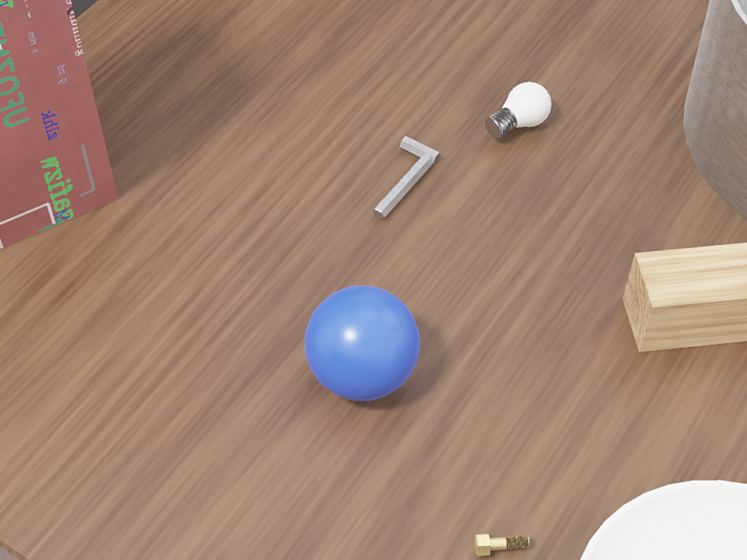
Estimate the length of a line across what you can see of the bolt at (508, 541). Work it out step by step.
Actual size ≈ 2.6 cm
Endpoints: (474, 545), (529, 540)
Size in the image = √((529 − 474)² + (545 − 540)²) = 55 px
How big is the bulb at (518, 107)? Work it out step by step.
Actual size ≈ 3.9 cm
Endpoints: (486, 118), (549, 97)
Size in the image = √((549 − 486)² + (118 − 97)²) = 66 px
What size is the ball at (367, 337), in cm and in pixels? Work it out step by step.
Actual size ≈ 5.5 cm
Endpoints: (321, 384), (402, 303)
Size in the image = √((402 − 321)² + (384 − 303)²) = 115 px
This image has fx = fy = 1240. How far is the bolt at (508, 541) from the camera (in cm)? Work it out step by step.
Depth = focal length × actual size ÷ size in the image = 1240 × 2.6 ÷ 55 = 58.6 cm
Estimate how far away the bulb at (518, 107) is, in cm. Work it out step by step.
Depth = focal length × actual size ÷ size in the image = 1240 × 3.9 ÷ 66 = 73.3 cm
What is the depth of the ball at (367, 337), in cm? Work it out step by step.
Depth = focal length × actual size ÷ size in the image = 1240 × 5.5 ÷ 115 = 59.3 cm
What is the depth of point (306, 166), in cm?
72.5
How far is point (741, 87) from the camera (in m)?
0.651
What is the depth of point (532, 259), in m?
0.683
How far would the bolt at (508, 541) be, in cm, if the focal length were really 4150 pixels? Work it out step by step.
Depth = focal length × actual size ÷ size in the image = 4150 × 2.6 ÷ 55 = 196.2 cm
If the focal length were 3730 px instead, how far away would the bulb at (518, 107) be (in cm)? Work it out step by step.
Depth = focal length × actual size ÷ size in the image = 3730 × 3.9 ÷ 66 = 220.4 cm
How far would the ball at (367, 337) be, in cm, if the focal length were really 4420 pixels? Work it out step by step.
Depth = focal length × actual size ÷ size in the image = 4420 × 5.5 ÷ 115 = 211.4 cm
